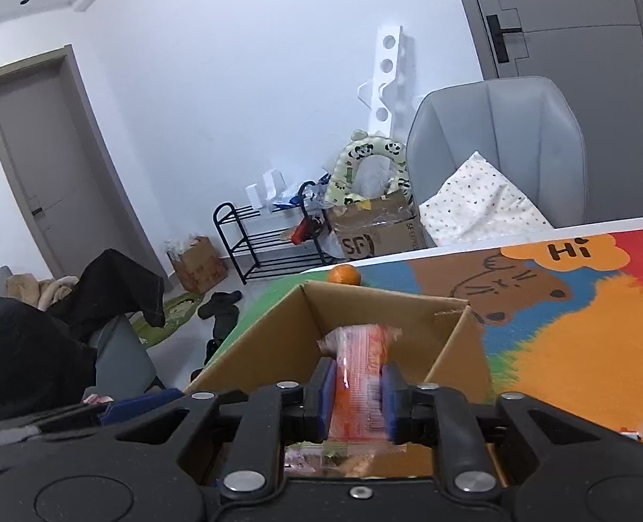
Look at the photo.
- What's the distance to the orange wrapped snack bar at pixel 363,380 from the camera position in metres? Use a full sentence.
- The depth of the orange wrapped snack bar at pixel 363,380 is 0.13 m.
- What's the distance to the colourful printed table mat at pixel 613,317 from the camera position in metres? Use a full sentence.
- The depth of the colourful printed table mat at pixel 613,317 is 0.30 m.
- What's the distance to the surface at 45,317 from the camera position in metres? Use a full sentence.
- The depth of the surface at 45,317 is 0.60 m.
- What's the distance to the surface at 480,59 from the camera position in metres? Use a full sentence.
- The depth of the surface at 480,59 is 1.54 m.
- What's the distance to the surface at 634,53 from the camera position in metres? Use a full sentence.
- The depth of the surface at 634,53 is 1.20 m.
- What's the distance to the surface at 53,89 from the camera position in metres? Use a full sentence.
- The depth of the surface at 53,89 is 2.12 m.
